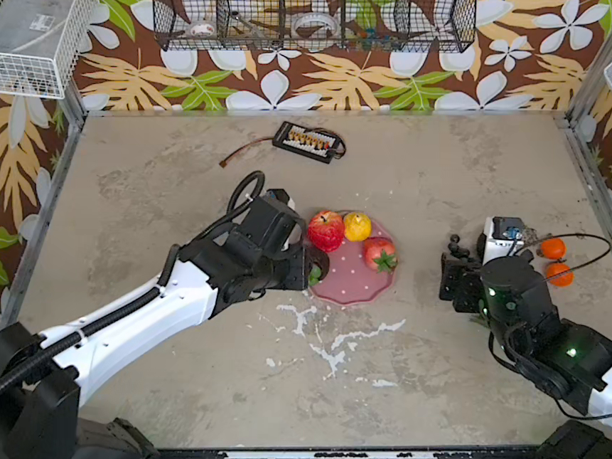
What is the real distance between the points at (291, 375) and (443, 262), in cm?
31.2
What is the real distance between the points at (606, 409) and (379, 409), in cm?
37.3
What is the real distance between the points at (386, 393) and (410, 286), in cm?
19.7
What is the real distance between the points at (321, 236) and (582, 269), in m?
0.468
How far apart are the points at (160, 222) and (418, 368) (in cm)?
55.4
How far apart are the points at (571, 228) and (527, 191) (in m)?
0.110
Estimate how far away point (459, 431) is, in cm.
80.7
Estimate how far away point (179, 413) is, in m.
0.821
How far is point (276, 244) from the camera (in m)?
0.666
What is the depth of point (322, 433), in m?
0.806
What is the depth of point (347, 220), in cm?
98.1
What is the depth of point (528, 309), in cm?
58.5
